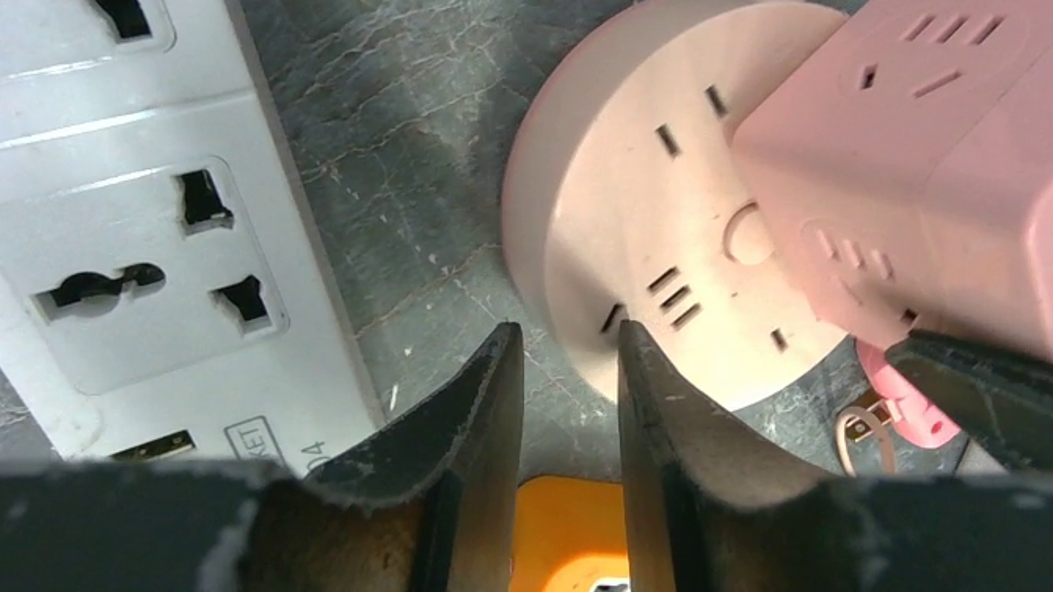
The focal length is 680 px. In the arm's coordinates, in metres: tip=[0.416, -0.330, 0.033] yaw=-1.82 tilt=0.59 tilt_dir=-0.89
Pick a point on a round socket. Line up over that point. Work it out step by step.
Round socket: at (637, 234)
Where the gripper would land: (567, 334)
Gap right in the image ≈ 0.015 m
Gap up in the image ≈ 0.023 m
Image right, in the arm's axes = (cos(yaw), sin(yaw)) = (cos(-1.82), sin(-1.82)) = (-0.247, -0.969)
Image up, in the arm's axes = (-sin(yaw), cos(yaw)) = (0.969, -0.247)
Move = gap right × image right + gap up × image up = 0.015 × (-0.247, -0.969) + 0.023 × (0.969, -0.247) = (0.019, -0.020) m
Target = tip + move = (0.416, -0.330) + (0.019, -0.020) = (0.435, -0.350) m
Length of the move = √(0.019² + (-0.020)²) = 0.028 m
Lined up before the move (within 0.02 m)? 0.028 ≥ 0.02, so no
